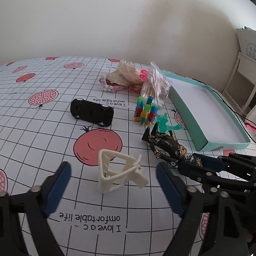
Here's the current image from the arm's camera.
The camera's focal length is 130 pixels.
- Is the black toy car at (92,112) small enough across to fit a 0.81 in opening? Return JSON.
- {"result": false}
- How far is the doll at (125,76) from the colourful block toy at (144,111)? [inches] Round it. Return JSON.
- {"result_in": 4}
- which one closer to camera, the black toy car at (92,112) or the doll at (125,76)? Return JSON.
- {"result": "black toy car"}
